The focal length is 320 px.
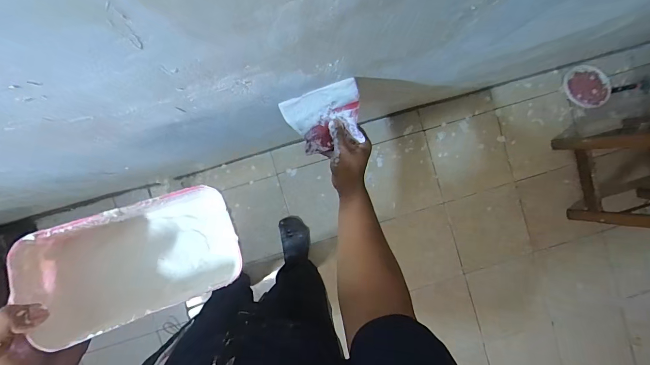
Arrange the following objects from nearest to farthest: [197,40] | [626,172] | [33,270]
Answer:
[197,40] < [33,270] < [626,172]

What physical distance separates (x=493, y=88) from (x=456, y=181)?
39.3 centimetres

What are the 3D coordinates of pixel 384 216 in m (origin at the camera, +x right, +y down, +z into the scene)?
(0.225, 0.128, 1.210)

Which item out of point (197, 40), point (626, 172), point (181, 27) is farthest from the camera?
point (626, 172)

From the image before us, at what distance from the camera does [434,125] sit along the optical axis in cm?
123.0

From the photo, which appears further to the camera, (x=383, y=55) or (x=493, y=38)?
(x=493, y=38)

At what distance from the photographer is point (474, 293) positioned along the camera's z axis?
1.225 m

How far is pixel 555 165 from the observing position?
4.017ft

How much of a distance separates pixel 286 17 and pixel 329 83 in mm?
244

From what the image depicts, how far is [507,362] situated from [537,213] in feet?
1.976

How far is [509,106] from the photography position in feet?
4.114

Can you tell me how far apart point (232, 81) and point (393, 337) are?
0.325 metres

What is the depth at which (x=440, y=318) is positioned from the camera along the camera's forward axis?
1.242m

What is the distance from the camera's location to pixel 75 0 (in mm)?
165

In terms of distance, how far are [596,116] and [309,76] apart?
1338mm

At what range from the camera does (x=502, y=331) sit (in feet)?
4.030

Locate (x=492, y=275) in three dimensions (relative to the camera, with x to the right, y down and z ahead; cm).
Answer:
(62.2, 34.6, 118.4)

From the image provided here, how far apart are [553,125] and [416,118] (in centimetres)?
53.2

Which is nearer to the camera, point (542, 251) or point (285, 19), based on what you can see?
point (285, 19)

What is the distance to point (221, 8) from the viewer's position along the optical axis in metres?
0.207

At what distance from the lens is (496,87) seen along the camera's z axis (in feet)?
4.079

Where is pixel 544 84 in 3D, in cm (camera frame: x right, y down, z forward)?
(84.3, -37.7, 122.6)

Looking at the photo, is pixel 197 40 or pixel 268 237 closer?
pixel 197 40
